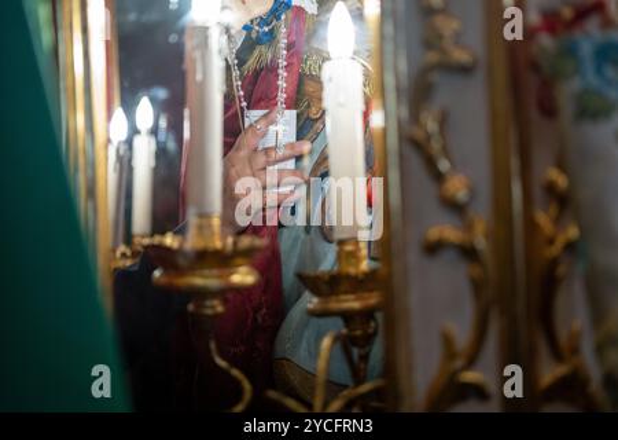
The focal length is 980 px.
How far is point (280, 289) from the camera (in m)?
1.560
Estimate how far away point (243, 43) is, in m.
1.568
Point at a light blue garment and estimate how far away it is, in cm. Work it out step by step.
Pixel: (297, 296)
Edges: (316, 139), (333, 381)
Apparent span = √((333 - 316)² + (381 - 139)²) = 243 px
Physical span ≈ 37.9 cm
Depth = focal length · physical span / apparent span = 980 · 37.9 / 243 = 152.8 cm
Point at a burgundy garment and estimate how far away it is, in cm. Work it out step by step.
Pixel: (264, 299)
Edges: (256, 387), (294, 7)
Apparent span = √((294 - 256)² + (387 - 7)²) = 382 px
Physical span ≈ 60.4 cm
Depth = focal length · physical span / apparent span = 980 · 60.4 / 382 = 155.0 cm
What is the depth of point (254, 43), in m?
1.568
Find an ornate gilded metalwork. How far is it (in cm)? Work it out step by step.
Pixel: (551, 281)
Edges: (551, 168), (567, 402)
Apparent span = √((567 - 551)² + (402 - 168)²) = 235 px
Physical span ≈ 23.8 cm
Depth = focal length · physical span / apparent span = 980 · 23.8 / 235 = 99.3 cm
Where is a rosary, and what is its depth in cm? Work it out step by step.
Pixel: (279, 79)
Edges: (262, 17), (278, 153)
Apparent span = √((278 - 262)² + (153 - 17)²) = 137 px
Physical span ≈ 21.7 cm
Depth = focal length · physical span / apparent span = 980 · 21.7 / 137 = 155.2 cm
